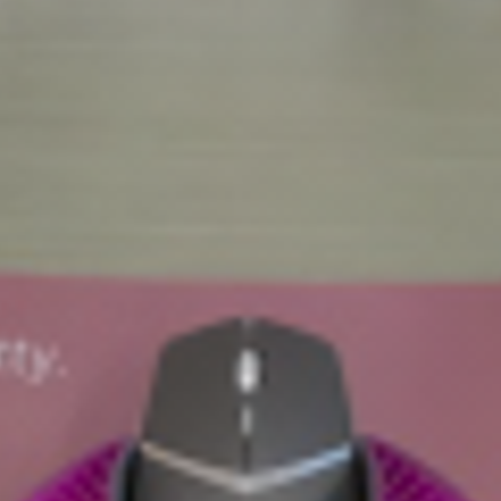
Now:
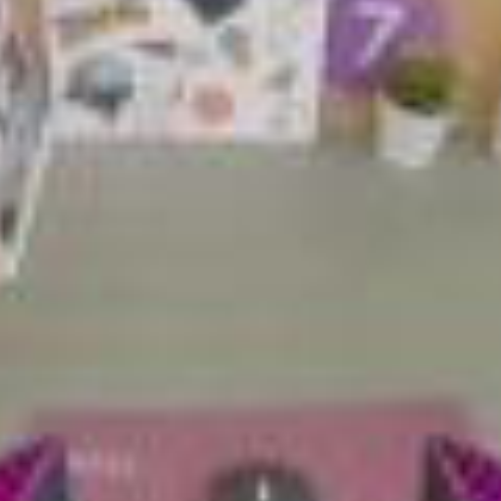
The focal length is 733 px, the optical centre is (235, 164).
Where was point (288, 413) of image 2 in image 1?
[300, 293]
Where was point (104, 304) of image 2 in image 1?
[47, 132]
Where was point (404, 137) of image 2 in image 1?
out of view
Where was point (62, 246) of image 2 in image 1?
[4, 61]
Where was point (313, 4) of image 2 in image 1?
out of view
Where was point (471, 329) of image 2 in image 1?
out of view
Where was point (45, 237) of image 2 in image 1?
out of view
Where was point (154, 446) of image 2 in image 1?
[90, 333]
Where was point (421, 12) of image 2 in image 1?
out of view
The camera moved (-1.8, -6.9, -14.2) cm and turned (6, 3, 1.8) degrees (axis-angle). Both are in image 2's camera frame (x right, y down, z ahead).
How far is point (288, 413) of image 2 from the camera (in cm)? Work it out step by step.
Same point in image 1: (300, 293)
Lens distortion: too large to triangulate
Estimated depth ≈ 41.1 cm
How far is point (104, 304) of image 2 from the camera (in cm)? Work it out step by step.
Same point in image 1: (47, 132)
Lens distortion: small
Corrected for the turn = (47, 132) rotated by (-6, -3, -1.8) degrees = (5, 216)
Disparity in x = 5 − 104 = -99 px
Pixels from centre = 5 − 235 = -230 px
Depth = (focal length × move right − pixels from centre × move ahead) / disparity = (733 × (-1.8) − (-230) × (-14.2)) / (-99) = (-1319.4 − 3266) / (-99) = -4585.4 / (-99) = 46.3 cm
